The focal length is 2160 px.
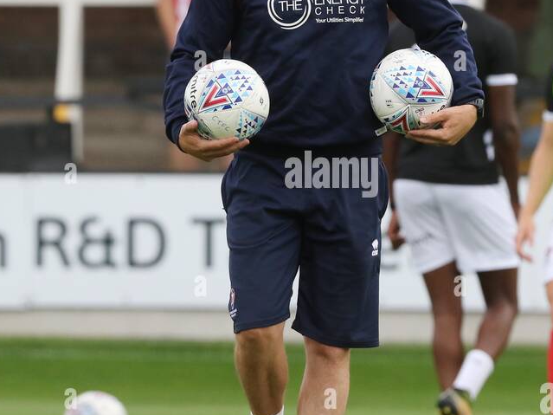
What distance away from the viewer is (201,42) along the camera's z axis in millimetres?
6971

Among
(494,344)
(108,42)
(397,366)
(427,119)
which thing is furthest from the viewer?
(108,42)

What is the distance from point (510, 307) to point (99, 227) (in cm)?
526

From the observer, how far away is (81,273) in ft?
50.0

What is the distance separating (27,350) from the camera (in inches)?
597

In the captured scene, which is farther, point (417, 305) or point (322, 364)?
point (417, 305)

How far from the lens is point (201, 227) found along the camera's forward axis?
15.1 m

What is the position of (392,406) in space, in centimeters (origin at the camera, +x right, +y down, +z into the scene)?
(67, 116, 1254)

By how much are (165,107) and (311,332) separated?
2.86 ft

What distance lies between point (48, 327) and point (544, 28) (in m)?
4.63

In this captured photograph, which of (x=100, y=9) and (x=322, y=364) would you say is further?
(x=100, y=9)

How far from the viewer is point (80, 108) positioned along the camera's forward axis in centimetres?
1602

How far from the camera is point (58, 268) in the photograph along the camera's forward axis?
50.0 ft

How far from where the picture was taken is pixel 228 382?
1371 cm

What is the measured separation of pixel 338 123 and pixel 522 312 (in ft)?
27.7

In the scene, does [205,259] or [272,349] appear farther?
[205,259]

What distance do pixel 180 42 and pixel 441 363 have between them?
3835 millimetres

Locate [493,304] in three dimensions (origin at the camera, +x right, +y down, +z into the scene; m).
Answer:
(1.06, 0.47, 10.55)

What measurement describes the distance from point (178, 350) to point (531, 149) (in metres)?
2.96

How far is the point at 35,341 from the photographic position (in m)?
15.5

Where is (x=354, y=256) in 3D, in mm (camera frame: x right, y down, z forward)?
(254, 161, 7042)

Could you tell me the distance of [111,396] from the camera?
11.7 meters

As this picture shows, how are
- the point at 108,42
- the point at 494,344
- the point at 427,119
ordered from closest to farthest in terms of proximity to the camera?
the point at 427,119 → the point at 494,344 → the point at 108,42
